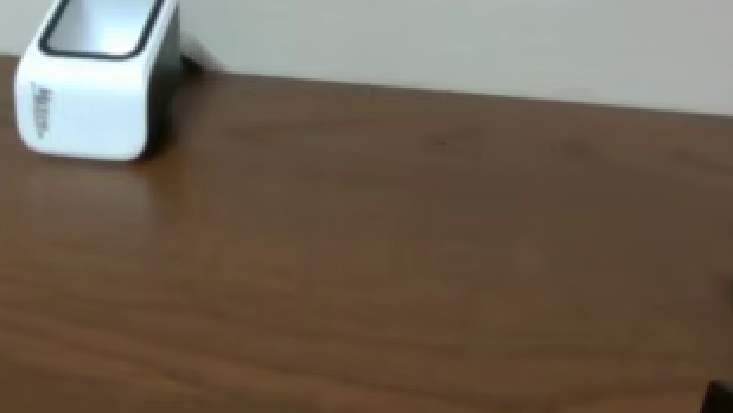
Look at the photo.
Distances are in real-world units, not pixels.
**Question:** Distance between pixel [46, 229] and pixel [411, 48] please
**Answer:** Around 0.317 m.

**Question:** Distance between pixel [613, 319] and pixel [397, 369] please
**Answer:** Around 0.118 m.

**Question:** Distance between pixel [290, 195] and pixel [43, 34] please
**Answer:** Around 0.197 m.

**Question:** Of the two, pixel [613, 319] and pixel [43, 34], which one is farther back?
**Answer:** It would be pixel [43, 34].

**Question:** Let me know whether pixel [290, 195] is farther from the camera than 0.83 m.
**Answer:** no

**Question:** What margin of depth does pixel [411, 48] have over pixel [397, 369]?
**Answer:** Depth difference is 0.257 m.

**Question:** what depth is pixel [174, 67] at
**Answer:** It's roughly 0.558 m from the lens.

